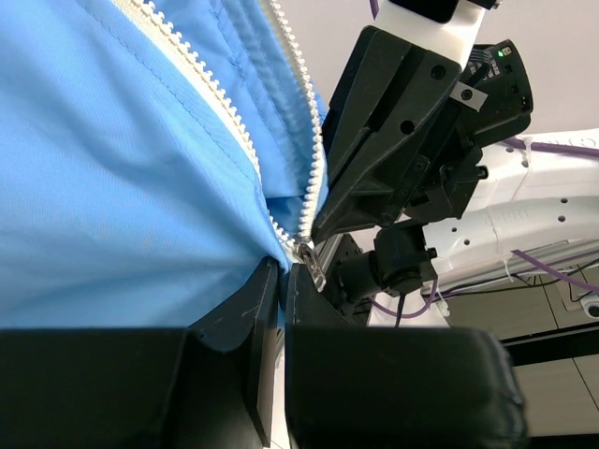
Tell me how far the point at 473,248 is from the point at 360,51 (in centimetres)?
31.3

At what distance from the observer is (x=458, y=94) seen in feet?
0.690

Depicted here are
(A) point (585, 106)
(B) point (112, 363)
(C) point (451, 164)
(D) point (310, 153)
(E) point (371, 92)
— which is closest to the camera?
(B) point (112, 363)

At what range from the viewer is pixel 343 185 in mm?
174

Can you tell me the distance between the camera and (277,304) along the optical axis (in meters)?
0.118

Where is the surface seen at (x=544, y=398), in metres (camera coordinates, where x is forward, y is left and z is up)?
(3.081, -2.074, -1.451)

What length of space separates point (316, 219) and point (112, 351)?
13.5cm

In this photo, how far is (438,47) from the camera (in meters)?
0.200

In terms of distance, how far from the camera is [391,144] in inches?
7.32

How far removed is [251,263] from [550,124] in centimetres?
66.3

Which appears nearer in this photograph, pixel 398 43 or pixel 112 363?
pixel 112 363

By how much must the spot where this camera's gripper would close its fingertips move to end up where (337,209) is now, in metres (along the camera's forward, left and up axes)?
(0.023, -0.024, 0.025)

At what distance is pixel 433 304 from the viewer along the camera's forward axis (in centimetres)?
87.7

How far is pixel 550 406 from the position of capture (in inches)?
120.20

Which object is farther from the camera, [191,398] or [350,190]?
[350,190]

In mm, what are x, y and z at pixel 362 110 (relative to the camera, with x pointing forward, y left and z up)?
(193, -33, 61)

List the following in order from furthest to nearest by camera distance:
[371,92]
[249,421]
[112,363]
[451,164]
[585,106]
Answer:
[585,106] → [451,164] → [371,92] → [249,421] → [112,363]

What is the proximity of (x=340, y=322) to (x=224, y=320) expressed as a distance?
0.089 feet

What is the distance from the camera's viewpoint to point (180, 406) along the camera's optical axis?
4.0 cm

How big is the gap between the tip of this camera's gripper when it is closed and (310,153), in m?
0.051

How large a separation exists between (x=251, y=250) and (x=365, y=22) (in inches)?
24.98

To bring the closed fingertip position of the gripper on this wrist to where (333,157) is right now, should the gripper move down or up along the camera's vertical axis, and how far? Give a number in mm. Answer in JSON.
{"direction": "up", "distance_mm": 51}

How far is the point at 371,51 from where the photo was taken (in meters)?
0.200

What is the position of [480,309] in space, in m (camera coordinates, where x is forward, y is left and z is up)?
(3.412, -1.691, -0.759)

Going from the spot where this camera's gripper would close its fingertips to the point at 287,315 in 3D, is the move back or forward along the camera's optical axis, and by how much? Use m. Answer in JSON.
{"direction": "back", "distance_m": 0.059}

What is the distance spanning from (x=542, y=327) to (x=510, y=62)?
370.0 centimetres

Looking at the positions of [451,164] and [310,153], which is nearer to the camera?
[310,153]
